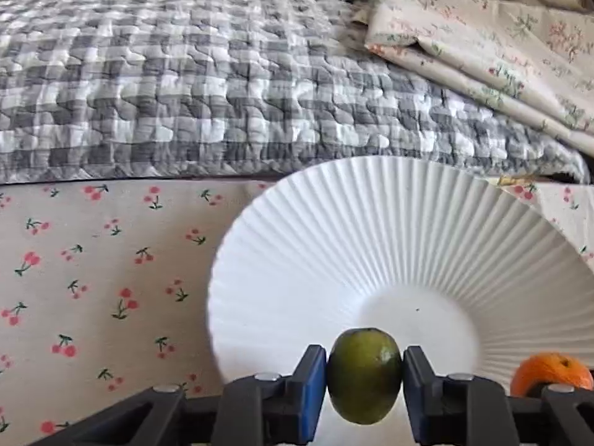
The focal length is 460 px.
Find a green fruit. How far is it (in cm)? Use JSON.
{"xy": [365, 361], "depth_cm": 13.7}
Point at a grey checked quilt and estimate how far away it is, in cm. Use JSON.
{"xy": [135, 59], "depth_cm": 28.5}
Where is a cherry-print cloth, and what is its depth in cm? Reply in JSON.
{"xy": [29, 305], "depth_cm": 20.7}
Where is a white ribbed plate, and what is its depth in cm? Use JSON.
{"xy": [414, 249], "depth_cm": 27.3}
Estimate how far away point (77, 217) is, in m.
0.253
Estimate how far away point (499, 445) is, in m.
0.074
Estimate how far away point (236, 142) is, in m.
0.296
